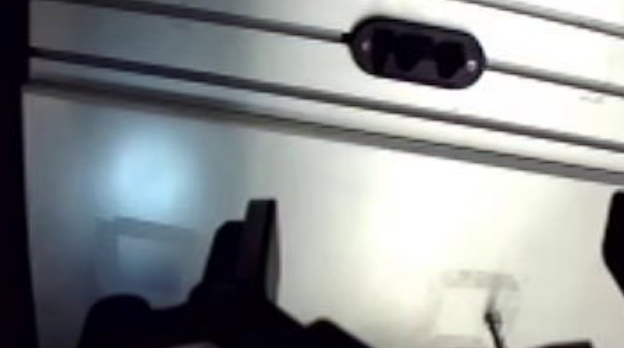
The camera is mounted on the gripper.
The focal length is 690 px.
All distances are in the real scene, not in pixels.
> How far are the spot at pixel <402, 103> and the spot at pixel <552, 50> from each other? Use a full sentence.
The 3D distance between the spot at pixel <402, 103> and the spot at pixel <552, 50> comes to 12.7 cm.
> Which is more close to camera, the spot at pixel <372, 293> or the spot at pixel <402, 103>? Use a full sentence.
Looking at the spot at pixel <372, 293> and the spot at pixel <402, 103>, the camera sits closer to the spot at pixel <402, 103>.
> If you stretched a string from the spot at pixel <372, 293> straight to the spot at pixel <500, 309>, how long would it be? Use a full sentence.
The spot at pixel <500, 309> lies at a distance from the spot at pixel <372, 293> of about 12.6 cm.
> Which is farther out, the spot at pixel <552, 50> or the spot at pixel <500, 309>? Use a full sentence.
Of the spot at pixel <552, 50> and the spot at pixel <500, 309>, the more remote from the camera is the spot at pixel <500, 309>.
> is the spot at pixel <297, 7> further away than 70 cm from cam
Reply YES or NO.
NO
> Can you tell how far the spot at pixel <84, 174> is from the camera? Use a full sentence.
The estimated depth of the spot at pixel <84, 174> from the camera is 55.3 cm.
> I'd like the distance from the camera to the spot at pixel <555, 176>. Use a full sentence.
Seen from the camera, the spot at pixel <555, 176> lies at a depth of 55.5 cm.
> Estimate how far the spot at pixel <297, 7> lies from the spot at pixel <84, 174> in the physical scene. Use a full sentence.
From the spot at pixel <84, 174> to the spot at pixel <297, 7> it is 22.7 cm.
